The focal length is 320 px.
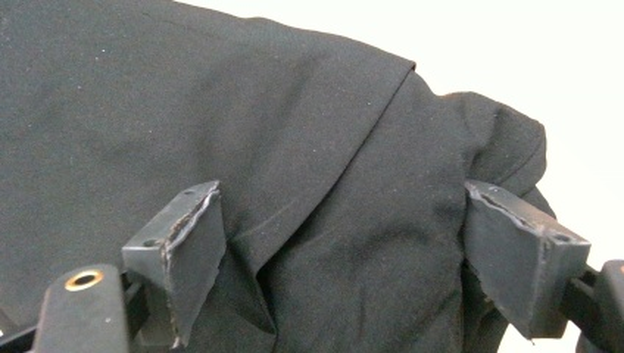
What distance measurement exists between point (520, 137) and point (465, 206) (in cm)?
3.6

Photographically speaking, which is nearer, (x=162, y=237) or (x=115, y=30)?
(x=162, y=237)

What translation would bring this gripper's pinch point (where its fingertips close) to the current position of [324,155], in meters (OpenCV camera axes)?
(-0.004, -0.014, 0.001)

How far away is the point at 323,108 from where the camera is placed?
5.15 inches

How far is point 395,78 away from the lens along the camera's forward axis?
13.0 cm

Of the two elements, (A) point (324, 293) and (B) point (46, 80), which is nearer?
(A) point (324, 293)

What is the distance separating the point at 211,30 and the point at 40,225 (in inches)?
4.72

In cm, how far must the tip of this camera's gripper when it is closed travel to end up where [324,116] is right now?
3.4

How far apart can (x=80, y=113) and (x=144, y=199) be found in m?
0.073

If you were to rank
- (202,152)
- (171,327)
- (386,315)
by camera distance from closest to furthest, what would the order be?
1. (171,327)
2. (386,315)
3. (202,152)

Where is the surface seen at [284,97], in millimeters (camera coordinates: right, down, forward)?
(-12, -34, 139)

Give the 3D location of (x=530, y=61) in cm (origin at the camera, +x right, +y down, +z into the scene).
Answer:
(14.1, -7.4, 20.4)

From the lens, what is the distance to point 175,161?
0.136 meters

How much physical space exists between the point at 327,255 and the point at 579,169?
6.00 inches

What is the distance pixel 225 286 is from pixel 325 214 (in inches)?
1.50

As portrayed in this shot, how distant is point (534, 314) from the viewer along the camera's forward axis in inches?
2.69

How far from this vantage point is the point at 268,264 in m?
0.098

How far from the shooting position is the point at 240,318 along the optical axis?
0.095 m

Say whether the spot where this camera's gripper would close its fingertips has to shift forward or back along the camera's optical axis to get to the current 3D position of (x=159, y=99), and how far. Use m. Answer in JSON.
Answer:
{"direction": "forward", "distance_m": 0.042}

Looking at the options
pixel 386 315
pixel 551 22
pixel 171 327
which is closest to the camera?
pixel 171 327

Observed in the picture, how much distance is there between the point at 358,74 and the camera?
138mm

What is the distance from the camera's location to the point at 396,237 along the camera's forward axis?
0.319 feet

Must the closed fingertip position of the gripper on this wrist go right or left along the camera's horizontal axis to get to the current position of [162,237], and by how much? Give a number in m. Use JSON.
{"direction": "left", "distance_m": 0.041}

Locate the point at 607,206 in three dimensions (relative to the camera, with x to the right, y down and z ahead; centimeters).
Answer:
(14.2, 1.5, 15.3)

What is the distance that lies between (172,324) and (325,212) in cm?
5.3

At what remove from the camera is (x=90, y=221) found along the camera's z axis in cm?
12.8

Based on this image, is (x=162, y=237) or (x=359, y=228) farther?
(x=359, y=228)
